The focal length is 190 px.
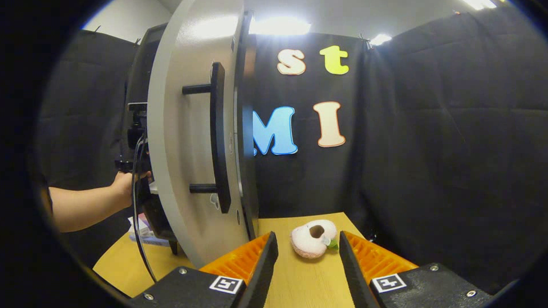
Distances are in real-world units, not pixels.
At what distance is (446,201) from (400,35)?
1.088 meters

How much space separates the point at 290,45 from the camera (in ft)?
3.342

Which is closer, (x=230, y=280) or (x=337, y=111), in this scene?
(x=230, y=280)

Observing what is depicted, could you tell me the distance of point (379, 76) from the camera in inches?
34.50

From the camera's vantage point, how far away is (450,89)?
1.529 feet

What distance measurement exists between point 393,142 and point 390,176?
7.97 inches

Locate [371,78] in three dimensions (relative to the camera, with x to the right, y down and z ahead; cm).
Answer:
(58.9, -54.8, 93.4)

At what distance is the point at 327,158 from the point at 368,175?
10.46 inches

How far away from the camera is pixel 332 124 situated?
99.1 cm

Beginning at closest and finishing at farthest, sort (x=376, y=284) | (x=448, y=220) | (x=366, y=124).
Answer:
1. (x=376, y=284)
2. (x=448, y=220)
3. (x=366, y=124)

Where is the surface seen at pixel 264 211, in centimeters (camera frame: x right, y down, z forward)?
(-6.1, 37.1, 100.1)

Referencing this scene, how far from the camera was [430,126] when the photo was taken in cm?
59.8

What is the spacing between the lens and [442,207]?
1.654 feet

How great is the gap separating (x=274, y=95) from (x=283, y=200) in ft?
2.234

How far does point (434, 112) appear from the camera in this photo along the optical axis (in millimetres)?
572

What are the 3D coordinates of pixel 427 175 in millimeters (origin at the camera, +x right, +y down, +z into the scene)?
(683, 116, 602)

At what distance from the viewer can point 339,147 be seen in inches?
38.88

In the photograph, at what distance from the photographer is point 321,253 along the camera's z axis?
527mm

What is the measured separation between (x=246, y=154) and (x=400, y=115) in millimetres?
793

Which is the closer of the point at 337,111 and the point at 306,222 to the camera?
the point at 306,222

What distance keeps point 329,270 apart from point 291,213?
0.539m

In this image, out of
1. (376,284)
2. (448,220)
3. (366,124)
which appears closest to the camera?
(376,284)

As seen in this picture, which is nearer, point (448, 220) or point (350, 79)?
point (448, 220)
